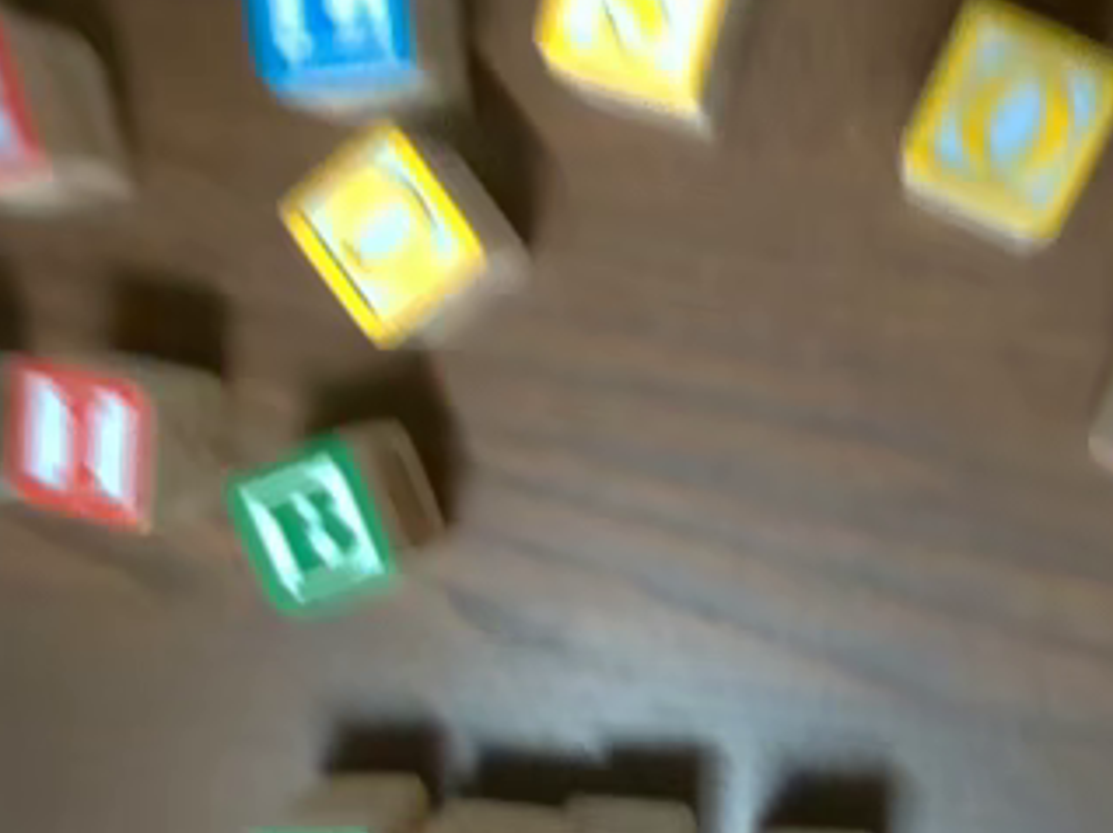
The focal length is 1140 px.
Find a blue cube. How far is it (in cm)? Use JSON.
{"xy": [355, 15], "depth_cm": 20.7}
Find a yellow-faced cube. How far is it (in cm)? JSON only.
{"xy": [1016, 117], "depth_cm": 19.5}
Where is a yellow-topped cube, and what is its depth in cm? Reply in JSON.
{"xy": [642, 15], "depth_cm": 20.0}
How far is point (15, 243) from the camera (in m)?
0.259
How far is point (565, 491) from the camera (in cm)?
25.3
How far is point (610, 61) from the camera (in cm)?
20.2
